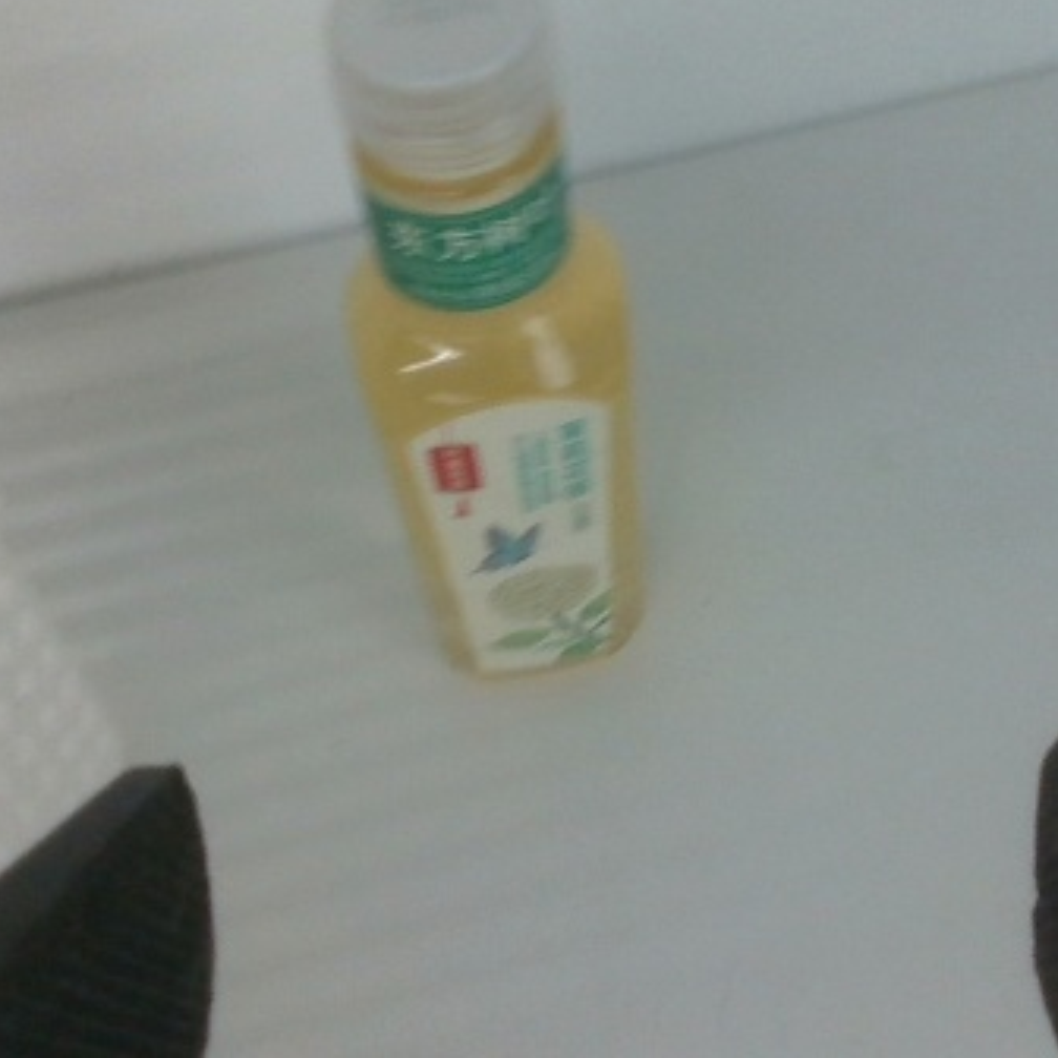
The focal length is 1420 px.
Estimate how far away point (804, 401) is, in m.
0.46
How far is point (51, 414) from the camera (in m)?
0.48
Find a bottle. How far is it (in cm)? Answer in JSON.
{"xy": [483, 291], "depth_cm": 27.6}
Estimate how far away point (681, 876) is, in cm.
36.8
